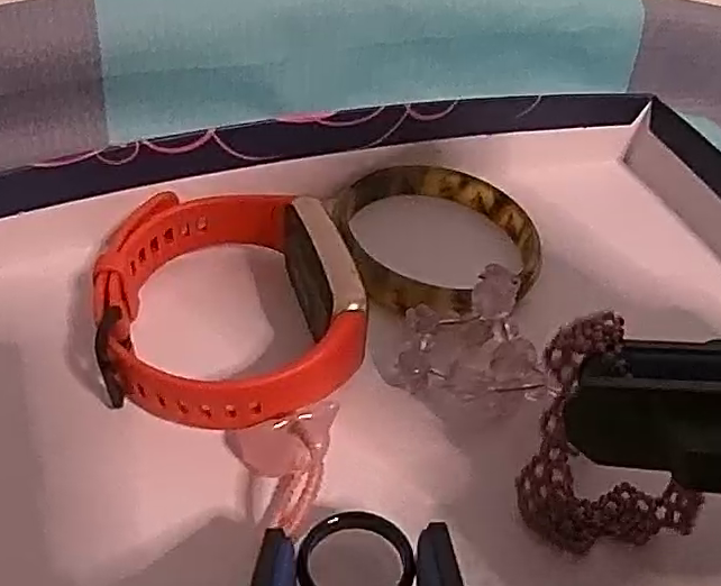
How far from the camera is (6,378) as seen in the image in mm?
151

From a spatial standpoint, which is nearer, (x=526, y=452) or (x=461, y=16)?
(x=526, y=452)

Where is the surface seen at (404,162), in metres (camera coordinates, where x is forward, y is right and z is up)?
(0.217, 0.014, 0.042)

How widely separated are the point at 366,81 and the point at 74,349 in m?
0.17

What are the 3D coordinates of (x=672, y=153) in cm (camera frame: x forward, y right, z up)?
(24.1, 11.8, 5.6)

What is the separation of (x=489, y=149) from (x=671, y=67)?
0.18 meters

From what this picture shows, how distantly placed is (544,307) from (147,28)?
0.17m

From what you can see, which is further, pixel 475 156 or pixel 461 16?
pixel 461 16

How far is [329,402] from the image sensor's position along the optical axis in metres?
0.15

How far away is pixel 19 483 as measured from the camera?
133 mm

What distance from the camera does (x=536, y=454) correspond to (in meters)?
0.16

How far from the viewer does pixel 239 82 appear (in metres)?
0.26

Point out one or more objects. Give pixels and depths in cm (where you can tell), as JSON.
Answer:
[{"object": "orange watch", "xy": [211, 308], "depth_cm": 17.6}, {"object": "clear crystal bracelet", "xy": [476, 359]}, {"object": "dark red beaded bracelet", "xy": [583, 477]}, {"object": "thin black ring", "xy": [358, 577]}, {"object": "small pink charm", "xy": [289, 459], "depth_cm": 14.3}, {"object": "mottled bangle", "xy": [443, 241]}]

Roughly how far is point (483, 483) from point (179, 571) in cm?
6.9

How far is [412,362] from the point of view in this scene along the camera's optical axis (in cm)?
16.8

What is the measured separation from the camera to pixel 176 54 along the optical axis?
23.9 centimetres

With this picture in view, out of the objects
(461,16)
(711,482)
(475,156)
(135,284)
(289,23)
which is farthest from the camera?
(461,16)

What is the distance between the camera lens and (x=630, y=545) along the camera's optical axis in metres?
0.14
